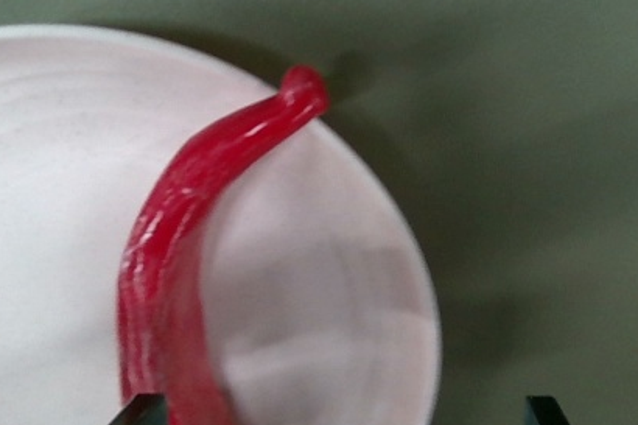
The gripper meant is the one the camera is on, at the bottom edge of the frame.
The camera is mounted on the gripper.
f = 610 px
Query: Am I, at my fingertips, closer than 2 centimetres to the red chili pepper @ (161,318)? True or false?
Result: false
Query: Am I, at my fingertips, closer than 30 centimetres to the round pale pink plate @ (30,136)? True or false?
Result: true
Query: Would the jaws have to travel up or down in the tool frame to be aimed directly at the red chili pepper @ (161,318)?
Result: up
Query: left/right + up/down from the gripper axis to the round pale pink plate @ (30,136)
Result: 9.1 centimetres to the left; 7.4 centimetres up
